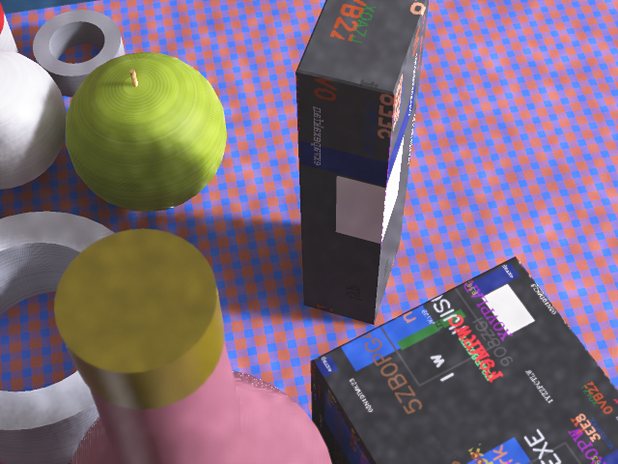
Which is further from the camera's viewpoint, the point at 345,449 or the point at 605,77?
the point at 605,77

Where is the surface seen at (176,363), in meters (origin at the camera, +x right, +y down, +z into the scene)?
(-0.024, 0.024, 0.188)

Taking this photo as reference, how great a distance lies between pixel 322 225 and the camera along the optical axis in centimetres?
46.0

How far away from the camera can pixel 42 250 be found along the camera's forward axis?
503 millimetres

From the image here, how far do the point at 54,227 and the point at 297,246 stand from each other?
0.126m

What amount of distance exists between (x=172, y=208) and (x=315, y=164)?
16.0 cm

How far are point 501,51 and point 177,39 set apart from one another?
19.3 centimetres

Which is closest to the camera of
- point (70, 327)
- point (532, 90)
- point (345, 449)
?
point (70, 327)

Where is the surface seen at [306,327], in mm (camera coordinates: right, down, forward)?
(-1, 48, 525)

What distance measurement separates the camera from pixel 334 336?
20.53 inches

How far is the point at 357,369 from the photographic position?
311 millimetres

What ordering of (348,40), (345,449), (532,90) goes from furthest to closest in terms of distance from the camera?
(532,90) → (348,40) → (345,449)

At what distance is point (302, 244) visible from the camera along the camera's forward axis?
0.479 metres

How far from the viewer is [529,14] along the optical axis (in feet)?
2.077

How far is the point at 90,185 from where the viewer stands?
20.77 inches

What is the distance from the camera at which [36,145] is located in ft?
1.738

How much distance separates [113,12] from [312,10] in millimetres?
121

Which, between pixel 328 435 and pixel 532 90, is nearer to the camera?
pixel 328 435

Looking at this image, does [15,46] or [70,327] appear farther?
[15,46]

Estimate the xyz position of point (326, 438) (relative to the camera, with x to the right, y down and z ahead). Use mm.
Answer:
(6, 68, 343)

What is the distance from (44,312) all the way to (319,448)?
10.90 inches

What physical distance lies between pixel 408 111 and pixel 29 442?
21.9cm

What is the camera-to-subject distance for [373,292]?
496 millimetres
